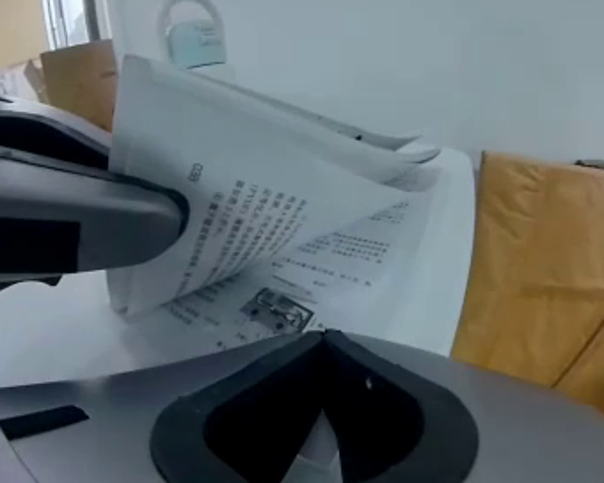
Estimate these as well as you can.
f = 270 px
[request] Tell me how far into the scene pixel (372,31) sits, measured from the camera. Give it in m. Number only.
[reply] 0.404
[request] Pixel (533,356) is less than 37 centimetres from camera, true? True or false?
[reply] false
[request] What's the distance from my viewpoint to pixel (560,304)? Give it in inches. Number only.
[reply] 16.4
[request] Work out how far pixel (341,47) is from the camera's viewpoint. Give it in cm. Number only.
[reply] 45.1
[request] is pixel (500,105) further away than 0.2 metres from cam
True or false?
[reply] true
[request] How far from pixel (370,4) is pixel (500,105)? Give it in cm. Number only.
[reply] 30.8
